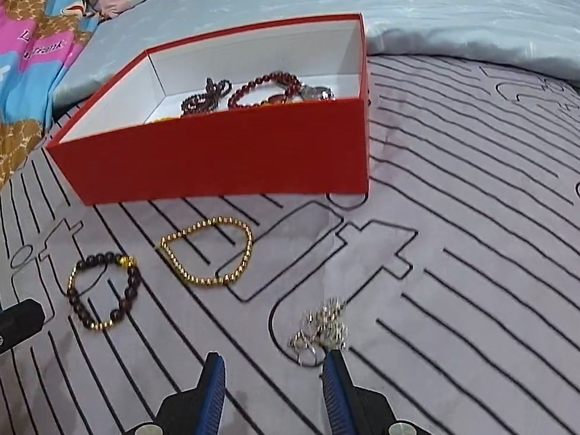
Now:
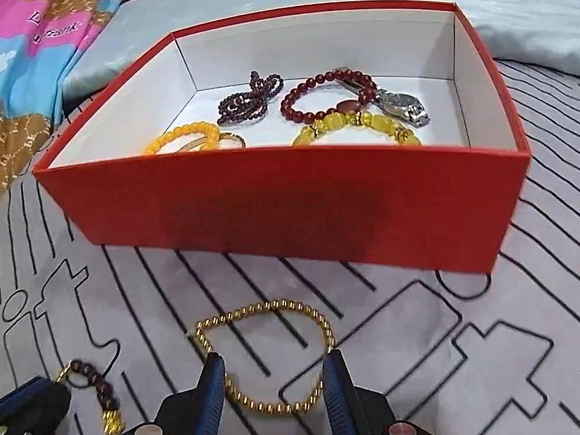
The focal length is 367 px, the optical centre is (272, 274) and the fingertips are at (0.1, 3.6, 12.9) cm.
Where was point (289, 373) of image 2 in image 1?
[222, 261]
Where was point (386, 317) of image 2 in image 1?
[289, 222]
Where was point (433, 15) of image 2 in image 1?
[343, 24]
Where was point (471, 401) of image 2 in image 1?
[349, 269]
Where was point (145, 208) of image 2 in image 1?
[127, 167]
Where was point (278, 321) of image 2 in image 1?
[216, 232]
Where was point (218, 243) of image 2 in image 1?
[178, 192]
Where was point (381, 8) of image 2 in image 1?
[305, 22]
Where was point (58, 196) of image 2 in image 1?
[63, 166]
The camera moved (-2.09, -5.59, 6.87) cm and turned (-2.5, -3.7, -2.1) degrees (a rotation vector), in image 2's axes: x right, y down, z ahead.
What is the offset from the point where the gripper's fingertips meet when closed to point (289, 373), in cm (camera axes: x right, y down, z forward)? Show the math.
In image 1: (222, 261)
Lens distortion: small
With the camera's turn undone = (222, 261) rotated by (2.5, 3.7, 2.1) degrees = (247, 244)
Shift in y = 244 - 373 = -129 px
Pixels from centre = 244 - 274 = -30 px
Depth = (focal length · move down - pixels from centre · move ahead) / shift = (367 · (-5.59) - (-30) · 6.87) / (-129) = (-2051.53 - (-206.1)) / (-129) = -1845.43 / (-129) = 14.3 cm
Right of the camera = (x - centre x) · depth / focal length = (289 - 272) · 14.3 / 367 = 0.7 cm
Down from the camera = (y - centre y) · depth / focal length = (373 - 274) · 14.3 / 367 = 3.9 cm
Offset = (right, down, depth) - fingertips = (0.7, 3.9, 14.3) - (0.1, 3.6, 12.9) = (0.6, 0.3, 1.4) cm
Would the fingertips close on that exact spot? maybe
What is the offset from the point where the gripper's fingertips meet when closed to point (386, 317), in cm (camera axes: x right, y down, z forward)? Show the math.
In image 1: (289, 222)
Lens distortion: small
With the camera's turn undone = (289, 222) rotated by (2.5, 3.7, 2.1) degrees = (315, 206)
Shift in y = 206 - 317 = -111 px
Pixels from centre = 206 - 274 = -68 px
Depth = (focal length · move down - pixels from centre · move ahead) / shift = (367 · (-5.59) - (-68) · 6.87) / (-111) = (-2051.53 - (-467.16)) / (-111) = -1584.37 / (-111) = 14.3 cm
Right of the camera ≈ 4.6 cm
Down from the camera ≈ 1.7 cm
Offset = (right, down, depth) - fingertips = (4.6, 1.7, 14.3) - (0.1, 3.6, 12.9) = (4.5, -1.9, 1.4) cm
Would the fingertips close on that exact spot? no
